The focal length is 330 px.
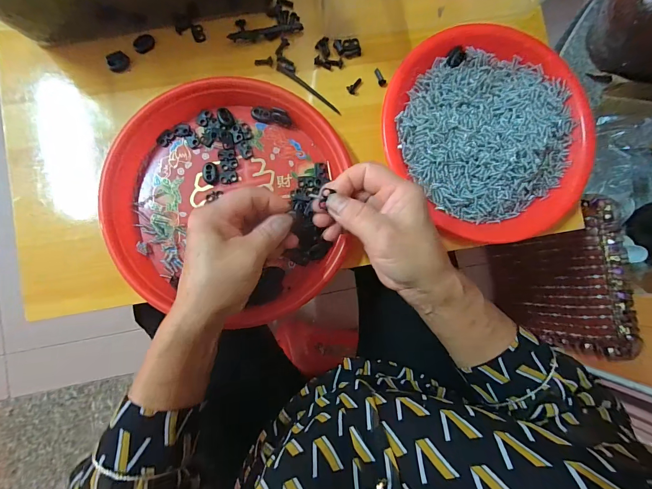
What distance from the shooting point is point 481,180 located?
0.34m

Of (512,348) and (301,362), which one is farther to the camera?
(301,362)

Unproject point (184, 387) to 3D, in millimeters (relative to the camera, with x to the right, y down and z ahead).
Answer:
(-106, 106, 246)

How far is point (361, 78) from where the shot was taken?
1.180 feet

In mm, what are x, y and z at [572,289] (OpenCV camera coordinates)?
(514, 92, 688)

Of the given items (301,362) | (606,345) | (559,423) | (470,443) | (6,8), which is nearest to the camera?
(470,443)

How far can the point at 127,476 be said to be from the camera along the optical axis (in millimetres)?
233

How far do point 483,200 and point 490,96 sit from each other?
0.11 m

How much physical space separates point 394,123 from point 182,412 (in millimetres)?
322

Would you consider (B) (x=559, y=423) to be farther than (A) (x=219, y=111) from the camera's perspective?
No

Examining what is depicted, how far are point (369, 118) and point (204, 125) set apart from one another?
0.17m

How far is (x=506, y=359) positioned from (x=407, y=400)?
0.326 feet

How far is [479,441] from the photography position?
0.697ft

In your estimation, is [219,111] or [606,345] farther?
[606,345]

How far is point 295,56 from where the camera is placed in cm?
35.4

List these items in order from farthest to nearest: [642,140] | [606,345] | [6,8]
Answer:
[642,140] > [606,345] > [6,8]

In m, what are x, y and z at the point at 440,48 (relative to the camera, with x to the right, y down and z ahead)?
(0.122, -0.209, 0.352)

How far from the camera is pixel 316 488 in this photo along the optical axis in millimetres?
209

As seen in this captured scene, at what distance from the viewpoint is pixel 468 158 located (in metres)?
0.34

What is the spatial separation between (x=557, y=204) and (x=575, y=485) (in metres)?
0.27

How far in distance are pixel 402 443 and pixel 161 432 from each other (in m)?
0.17

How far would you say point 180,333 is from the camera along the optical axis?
231mm

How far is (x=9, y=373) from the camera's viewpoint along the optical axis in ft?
2.54
